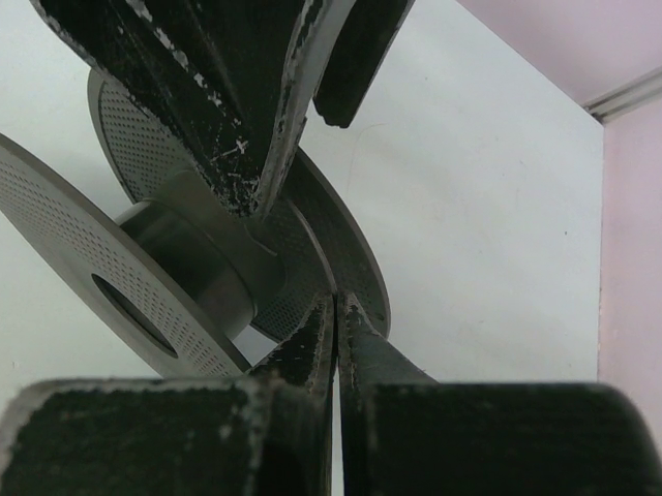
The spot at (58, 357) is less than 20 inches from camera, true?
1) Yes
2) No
1)

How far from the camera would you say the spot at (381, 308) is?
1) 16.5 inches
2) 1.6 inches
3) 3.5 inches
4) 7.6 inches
4)

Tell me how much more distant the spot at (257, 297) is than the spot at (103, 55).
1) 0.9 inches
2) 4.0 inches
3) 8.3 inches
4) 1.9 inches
2)

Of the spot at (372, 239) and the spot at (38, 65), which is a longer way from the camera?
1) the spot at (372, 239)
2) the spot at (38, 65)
1)

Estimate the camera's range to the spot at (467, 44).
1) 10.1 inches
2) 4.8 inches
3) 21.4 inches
3)

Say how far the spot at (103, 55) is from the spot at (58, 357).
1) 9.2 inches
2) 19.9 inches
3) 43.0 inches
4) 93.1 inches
1)

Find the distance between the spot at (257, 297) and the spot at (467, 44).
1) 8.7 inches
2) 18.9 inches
2)

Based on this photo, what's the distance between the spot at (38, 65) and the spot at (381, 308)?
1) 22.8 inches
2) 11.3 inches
2)

